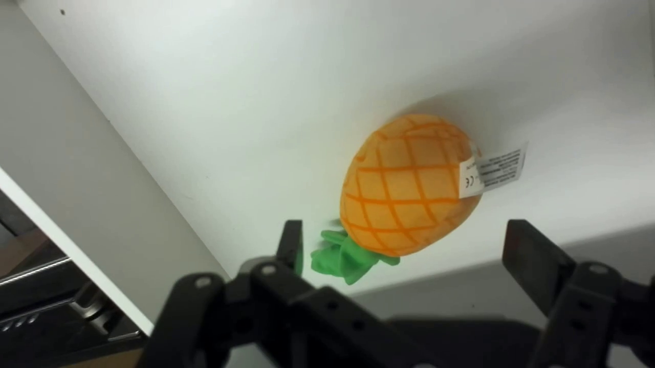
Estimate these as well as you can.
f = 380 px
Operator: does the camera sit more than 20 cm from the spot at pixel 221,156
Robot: Yep
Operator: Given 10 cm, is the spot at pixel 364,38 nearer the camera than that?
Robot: Nope
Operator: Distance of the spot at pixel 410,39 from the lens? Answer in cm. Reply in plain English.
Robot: The spot at pixel 410,39 sits 23.6 cm from the camera.
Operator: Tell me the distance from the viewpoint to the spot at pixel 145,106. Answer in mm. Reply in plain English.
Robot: From the lens, the spot at pixel 145,106 is about 280 mm away.
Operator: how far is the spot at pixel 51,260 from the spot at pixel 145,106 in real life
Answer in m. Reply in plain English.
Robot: Straight-line distance, the spot at pixel 145,106 to the spot at pixel 51,260: 0.499 m.
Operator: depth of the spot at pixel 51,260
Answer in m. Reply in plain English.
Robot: In this image, the depth of the spot at pixel 51,260 is roughly 0.618 m.
